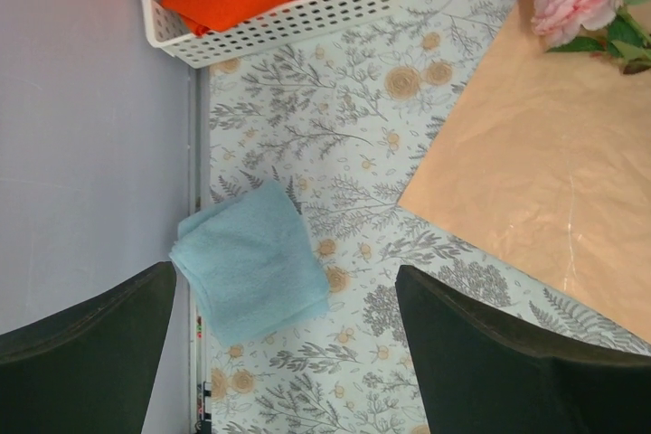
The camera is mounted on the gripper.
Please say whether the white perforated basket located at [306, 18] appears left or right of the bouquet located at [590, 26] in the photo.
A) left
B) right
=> A) left
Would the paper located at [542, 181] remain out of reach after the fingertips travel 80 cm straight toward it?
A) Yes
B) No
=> B) No
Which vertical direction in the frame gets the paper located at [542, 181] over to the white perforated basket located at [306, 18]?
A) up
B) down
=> A) up
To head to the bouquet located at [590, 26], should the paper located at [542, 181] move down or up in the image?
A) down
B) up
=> B) up
